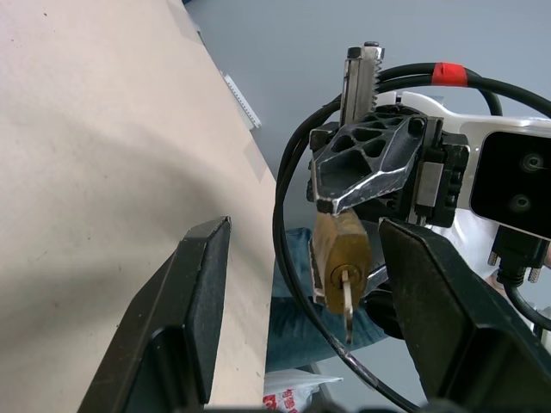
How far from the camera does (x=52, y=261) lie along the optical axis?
13.1cm

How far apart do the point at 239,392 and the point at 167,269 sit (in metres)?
0.166

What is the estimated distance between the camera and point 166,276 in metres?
0.071

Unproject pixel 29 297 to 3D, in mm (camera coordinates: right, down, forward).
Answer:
(-86, 31, 117)

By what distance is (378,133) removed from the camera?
0.355ft

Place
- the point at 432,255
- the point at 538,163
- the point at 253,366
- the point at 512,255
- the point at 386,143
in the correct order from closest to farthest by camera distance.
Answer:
the point at 432,255 < the point at 386,143 < the point at 538,163 < the point at 512,255 < the point at 253,366

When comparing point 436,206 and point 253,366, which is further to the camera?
point 253,366

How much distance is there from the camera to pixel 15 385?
0.333ft

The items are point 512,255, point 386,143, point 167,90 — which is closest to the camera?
point 386,143

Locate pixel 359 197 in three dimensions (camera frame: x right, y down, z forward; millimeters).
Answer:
(21, -3, 85)

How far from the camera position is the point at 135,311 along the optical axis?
0.066m

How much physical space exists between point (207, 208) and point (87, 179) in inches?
4.88

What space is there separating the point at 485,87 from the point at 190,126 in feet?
0.855

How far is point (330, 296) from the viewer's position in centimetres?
8.3

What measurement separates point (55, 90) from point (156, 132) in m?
0.089

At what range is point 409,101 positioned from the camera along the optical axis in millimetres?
161

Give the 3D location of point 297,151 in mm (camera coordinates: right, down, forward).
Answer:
(12, -31, 187)

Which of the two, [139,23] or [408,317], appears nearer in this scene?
[408,317]

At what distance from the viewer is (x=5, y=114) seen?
14.1 cm

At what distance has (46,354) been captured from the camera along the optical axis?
113 mm

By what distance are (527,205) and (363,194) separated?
9.2cm

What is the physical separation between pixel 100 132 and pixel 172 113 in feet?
0.394

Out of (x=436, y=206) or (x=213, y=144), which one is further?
(x=213, y=144)
